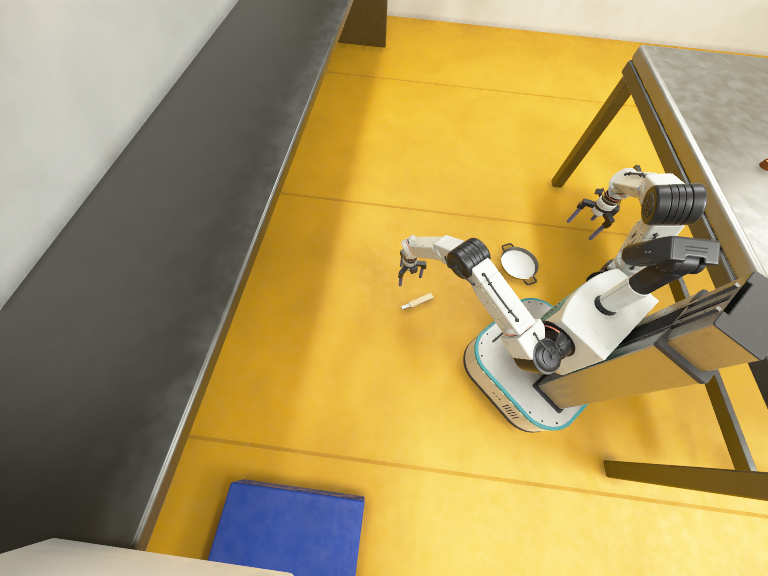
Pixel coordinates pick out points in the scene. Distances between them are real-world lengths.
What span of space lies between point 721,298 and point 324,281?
155.2cm

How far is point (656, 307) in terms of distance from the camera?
1.77 meters

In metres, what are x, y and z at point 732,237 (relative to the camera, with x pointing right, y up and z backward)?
(1.104, 0.160, -0.954)

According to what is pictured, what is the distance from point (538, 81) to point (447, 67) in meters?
0.85

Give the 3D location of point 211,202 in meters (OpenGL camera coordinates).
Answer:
(-0.455, 0.225, -0.794)

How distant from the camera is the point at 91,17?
2.438 feet

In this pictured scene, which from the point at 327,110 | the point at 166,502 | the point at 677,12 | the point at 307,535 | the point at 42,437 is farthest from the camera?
the point at 677,12

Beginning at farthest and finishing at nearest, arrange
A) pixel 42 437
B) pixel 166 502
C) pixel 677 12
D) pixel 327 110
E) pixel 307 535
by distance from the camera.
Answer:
pixel 677 12, pixel 327 110, pixel 166 502, pixel 307 535, pixel 42 437

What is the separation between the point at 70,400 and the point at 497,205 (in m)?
2.19

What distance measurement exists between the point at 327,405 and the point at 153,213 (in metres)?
1.07

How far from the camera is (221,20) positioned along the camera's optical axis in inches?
48.06

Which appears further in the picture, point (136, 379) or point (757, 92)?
point (757, 92)

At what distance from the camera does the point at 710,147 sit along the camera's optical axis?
1.12m

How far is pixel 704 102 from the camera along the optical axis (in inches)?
49.38

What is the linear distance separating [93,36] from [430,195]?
1.71 meters

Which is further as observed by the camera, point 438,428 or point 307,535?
point 438,428

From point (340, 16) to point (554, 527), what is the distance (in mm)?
2348

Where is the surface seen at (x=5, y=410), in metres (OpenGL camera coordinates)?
(-0.694, -0.225, -0.553)

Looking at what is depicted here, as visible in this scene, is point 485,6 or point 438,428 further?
point 485,6

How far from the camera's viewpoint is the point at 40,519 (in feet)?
1.59

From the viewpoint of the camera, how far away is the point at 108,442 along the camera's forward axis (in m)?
0.54

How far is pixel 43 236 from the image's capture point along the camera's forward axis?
70.0 cm

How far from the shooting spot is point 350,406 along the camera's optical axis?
1.46m
